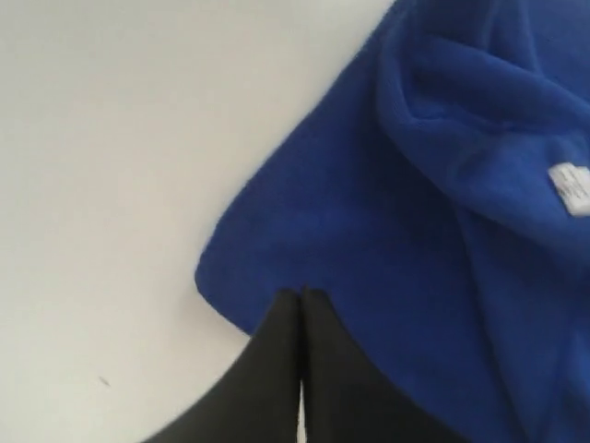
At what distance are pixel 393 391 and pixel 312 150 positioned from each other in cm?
16.9

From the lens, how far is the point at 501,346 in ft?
0.755

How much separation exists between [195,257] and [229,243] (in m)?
0.023

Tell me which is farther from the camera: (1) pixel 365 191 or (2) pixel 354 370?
(1) pixel 365 191

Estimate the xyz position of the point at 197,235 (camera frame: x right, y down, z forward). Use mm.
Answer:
(-49, 18, 232)

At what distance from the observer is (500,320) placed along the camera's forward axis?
0.231 meters

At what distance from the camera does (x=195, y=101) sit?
9.32 inches

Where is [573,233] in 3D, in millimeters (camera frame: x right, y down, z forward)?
(139, 16, 227)

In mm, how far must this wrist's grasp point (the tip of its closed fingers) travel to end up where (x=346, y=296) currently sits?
109

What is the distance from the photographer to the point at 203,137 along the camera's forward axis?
236 millimetres

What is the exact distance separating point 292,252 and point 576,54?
0.638 ft

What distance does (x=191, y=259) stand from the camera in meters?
0.231

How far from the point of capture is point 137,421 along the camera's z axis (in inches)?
8.72

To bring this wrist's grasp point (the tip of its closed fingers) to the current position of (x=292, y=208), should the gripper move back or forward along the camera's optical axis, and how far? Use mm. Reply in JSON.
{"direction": "forward", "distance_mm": 105}

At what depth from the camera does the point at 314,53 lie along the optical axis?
0.247 meters

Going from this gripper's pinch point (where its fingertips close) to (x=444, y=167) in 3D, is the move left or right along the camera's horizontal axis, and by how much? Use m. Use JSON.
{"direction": "right", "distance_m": 0.074}

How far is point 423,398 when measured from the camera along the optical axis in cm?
22.4

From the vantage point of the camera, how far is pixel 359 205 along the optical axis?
23.3cm

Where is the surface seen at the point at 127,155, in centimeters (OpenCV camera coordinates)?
(-8.4, -2.3, 23.0)

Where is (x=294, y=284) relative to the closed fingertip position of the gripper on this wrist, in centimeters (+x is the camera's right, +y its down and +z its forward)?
(-0.1, 0.9, 10.2)

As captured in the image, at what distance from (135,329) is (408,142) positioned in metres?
0.166

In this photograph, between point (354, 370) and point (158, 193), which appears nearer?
point (354, 370)

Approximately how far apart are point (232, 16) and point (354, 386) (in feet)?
0.709

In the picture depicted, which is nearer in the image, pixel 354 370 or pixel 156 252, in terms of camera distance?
pixel 354 370

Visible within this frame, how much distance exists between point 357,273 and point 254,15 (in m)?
0.146
